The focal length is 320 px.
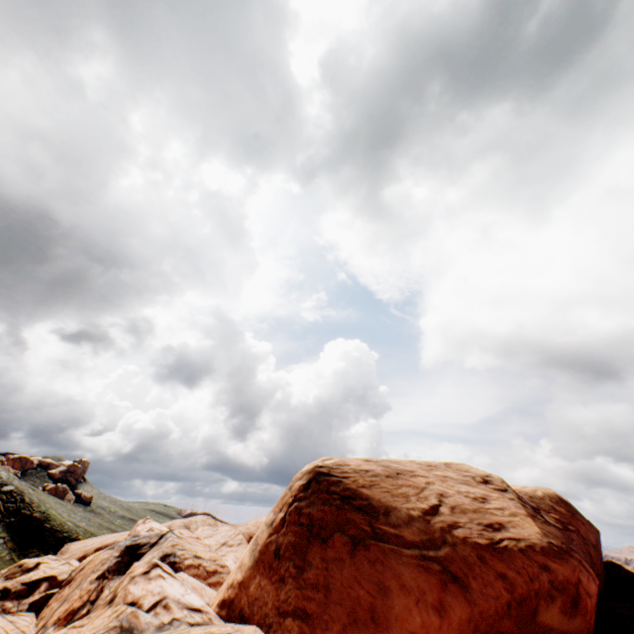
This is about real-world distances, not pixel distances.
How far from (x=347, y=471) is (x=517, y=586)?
207 inches

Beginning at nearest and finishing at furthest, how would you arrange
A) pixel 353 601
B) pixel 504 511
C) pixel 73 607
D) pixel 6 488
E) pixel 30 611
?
pixel 353 601
pixel 504 511
pixel 73 607
pixel 30 611
pixel 6 488

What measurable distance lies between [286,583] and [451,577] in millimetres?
4392

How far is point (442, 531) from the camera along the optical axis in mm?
9031

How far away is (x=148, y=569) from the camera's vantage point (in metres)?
10.9

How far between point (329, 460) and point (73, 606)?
1587cm

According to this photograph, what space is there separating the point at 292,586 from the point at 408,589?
3.12m

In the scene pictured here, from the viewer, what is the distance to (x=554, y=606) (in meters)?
8.09

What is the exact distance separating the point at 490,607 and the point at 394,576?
2.35 meters

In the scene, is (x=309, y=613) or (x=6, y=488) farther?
(x=6, y=488)

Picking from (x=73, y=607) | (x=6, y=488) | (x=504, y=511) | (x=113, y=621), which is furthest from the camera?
(x=6, y=488)

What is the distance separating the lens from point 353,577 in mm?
8227

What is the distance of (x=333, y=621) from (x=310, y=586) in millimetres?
918

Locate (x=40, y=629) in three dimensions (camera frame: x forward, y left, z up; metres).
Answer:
(16.30, 14.23, -16.07)

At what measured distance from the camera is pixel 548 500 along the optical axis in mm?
16750

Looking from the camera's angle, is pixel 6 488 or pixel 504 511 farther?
pixel 6 488

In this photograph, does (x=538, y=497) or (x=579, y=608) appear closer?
(x=579, y=608)

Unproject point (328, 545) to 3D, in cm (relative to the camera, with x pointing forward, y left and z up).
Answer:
(893, -32, -643)

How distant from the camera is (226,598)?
10.1m

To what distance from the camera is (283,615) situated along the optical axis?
841 cm

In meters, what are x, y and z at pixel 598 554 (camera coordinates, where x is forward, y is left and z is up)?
(16.14, -14.35, -12.08)

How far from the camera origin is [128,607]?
30.0 feet

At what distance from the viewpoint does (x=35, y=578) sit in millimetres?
20172
